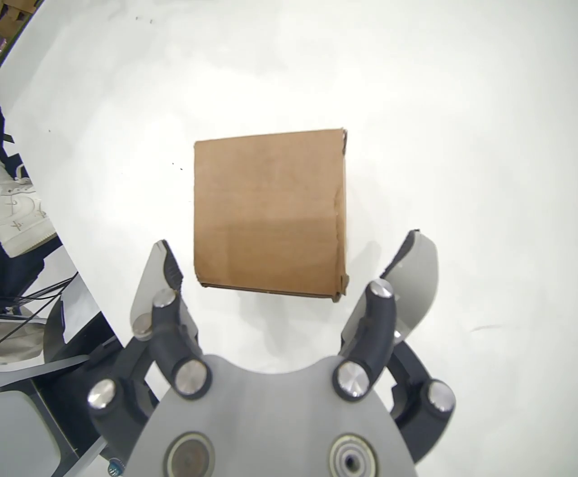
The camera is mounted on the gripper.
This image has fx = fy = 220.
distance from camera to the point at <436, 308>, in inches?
From where the picture was taken, the point at <436, 308> is about 6.7 in away.
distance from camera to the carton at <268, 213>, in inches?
From where the picture was taken, the carton at <268, 213> is about 4.3 in away.
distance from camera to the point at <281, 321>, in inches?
From where the picture was taken, the point at <281, 321> is about 7.7 in away.
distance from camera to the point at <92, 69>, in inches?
From where the picture was taken, the point at <92, 69> is about 9.1 in away.
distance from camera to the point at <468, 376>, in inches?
From where the picture was taken, the point at <468, 376> is about 6.5 in away.
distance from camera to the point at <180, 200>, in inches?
From where the picture was taken, the point at <180, 200> is about 8.4 in away.
